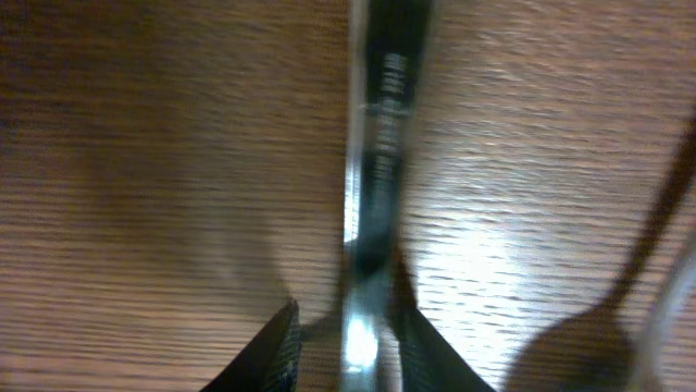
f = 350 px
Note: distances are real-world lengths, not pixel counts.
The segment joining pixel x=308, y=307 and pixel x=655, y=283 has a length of 9 centimeters.
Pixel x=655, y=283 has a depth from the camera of 9 centimeters.
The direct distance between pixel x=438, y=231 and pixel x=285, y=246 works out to 4 centimeters.
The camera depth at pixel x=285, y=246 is 9 centimeters.
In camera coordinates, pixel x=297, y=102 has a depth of 7 centimeters.
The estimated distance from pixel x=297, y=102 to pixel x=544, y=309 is 8 centimeters.
